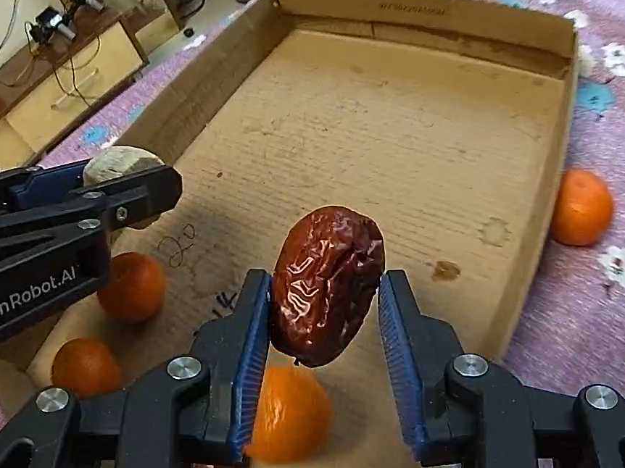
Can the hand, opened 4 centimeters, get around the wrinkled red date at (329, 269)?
yes

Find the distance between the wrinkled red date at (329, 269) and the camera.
11.2 centimeters

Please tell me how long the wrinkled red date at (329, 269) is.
4.2 centimeters

